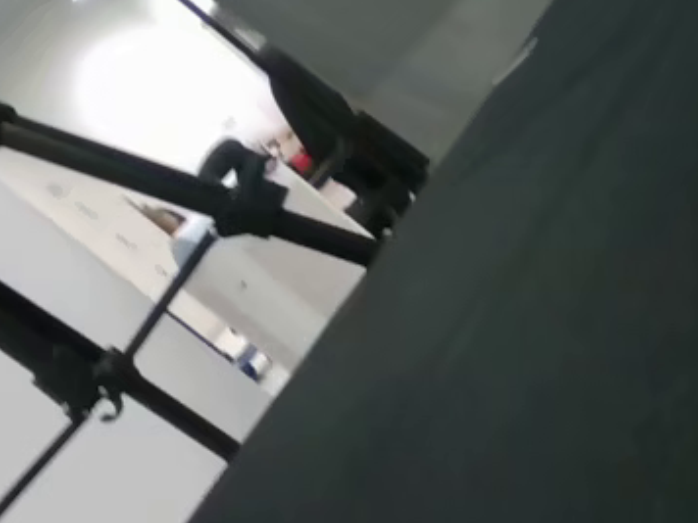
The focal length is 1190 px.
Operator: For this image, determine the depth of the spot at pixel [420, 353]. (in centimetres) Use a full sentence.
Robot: By my estimate, the spot at pixel [420, 353] is 42.1 centimeters from the camera.
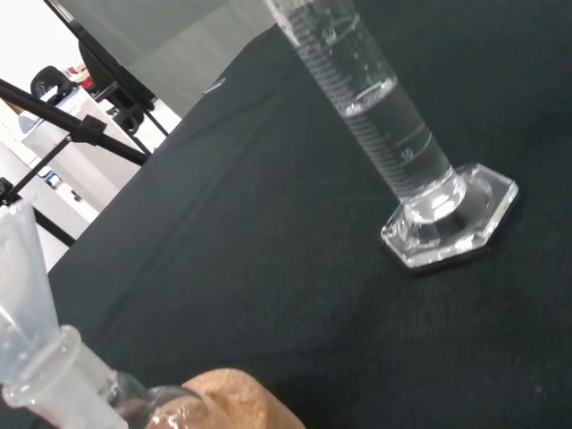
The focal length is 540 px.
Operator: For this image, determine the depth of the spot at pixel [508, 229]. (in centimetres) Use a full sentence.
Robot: By my estimate, the spot at pixel [508, 229] is 22.1 centimeters from the camera.
